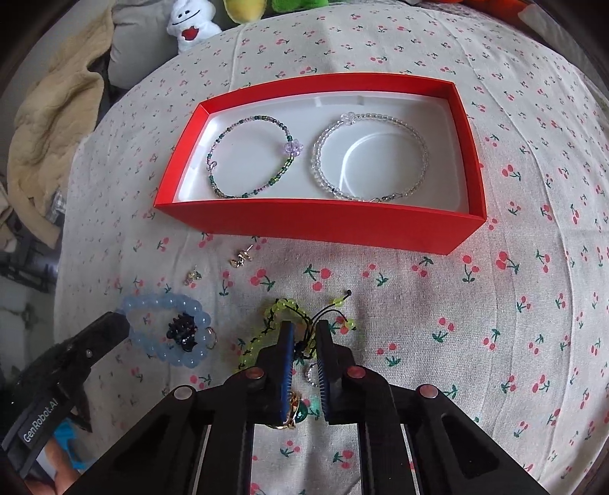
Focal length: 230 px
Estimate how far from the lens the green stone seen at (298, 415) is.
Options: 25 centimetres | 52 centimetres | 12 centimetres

12 centimetres

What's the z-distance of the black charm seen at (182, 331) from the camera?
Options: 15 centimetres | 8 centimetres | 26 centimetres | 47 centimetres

15 centimetres

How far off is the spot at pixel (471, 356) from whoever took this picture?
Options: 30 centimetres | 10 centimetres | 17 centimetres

10 centimetres

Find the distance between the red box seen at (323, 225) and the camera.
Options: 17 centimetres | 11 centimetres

11 centimetres

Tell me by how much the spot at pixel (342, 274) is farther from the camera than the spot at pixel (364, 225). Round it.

3 centimetres

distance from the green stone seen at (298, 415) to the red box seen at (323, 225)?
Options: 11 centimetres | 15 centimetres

11 centimetres

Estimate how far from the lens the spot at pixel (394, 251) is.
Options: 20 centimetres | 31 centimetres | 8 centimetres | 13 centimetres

13 centimetres

